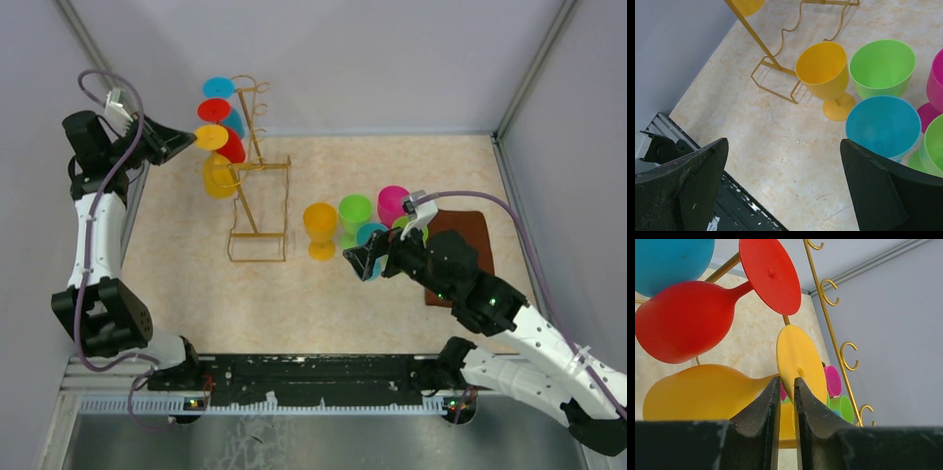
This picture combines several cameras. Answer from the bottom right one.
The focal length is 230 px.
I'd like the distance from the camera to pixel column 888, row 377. 36.4 in
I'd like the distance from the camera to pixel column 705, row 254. 9.1 in
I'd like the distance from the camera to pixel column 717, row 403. 7.6 in
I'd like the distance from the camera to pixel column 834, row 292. 40.3 in
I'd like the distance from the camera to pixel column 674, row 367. 17.3 in
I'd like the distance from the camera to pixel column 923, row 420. 34.0 in
